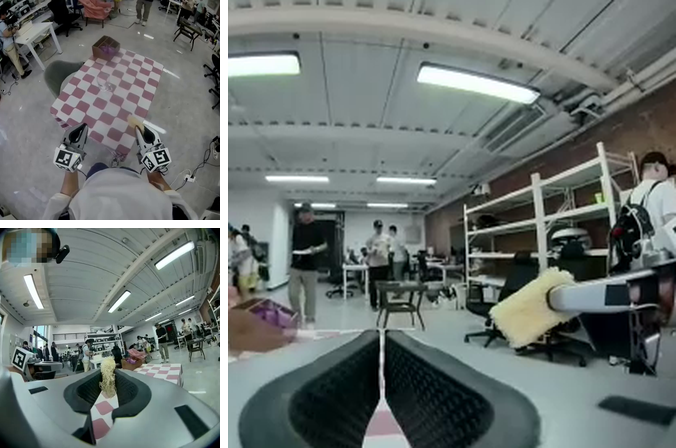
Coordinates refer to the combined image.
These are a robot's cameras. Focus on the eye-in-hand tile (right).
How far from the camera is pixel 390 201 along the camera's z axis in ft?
17.070

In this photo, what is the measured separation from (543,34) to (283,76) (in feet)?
8.792

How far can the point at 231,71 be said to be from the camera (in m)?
1.248

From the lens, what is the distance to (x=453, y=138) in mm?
3859

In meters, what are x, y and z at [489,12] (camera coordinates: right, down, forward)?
(0.417, -1.734, 1.691)

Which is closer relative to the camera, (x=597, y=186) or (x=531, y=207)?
(x=597, y=186)

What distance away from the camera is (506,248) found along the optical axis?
470.0 centimetres

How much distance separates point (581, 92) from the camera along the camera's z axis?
2612 millimetres

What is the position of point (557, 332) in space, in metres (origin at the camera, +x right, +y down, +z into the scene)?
(1.055, 1.039, 2.333)

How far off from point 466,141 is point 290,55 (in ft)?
9.744

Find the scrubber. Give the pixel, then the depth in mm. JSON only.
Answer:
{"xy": [532, 308], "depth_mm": 257}

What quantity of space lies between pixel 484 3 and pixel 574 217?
2.406 m

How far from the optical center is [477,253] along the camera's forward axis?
4575mm

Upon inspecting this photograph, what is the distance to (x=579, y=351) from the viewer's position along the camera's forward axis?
91.56 inches

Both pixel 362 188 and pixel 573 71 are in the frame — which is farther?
pixel 362 188

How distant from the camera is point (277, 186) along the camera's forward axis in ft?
13.791

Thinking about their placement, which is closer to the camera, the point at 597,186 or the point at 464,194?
the point at 597,186

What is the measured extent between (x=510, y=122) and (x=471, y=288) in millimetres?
2959
